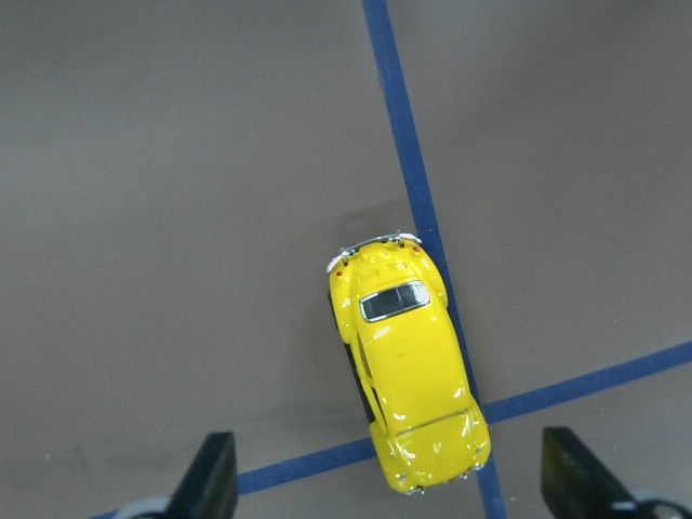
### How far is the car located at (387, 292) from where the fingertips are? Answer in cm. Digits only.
5.5

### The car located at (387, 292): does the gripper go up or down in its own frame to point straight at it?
up

